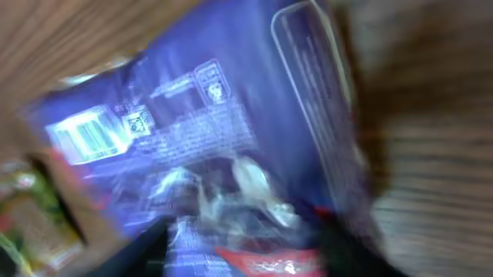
[request] Lateral offset, tool tip to the white barcode at <88, 135>?
A. left 0.117 m
B. right 0.117 m
[reply] A
[request] Tell me how much farther the gripper must advance to line up with the white barcode at <88, 135>.
A. 0.183 m
B. 0.344 m
C. 0.097 m
[reply] C
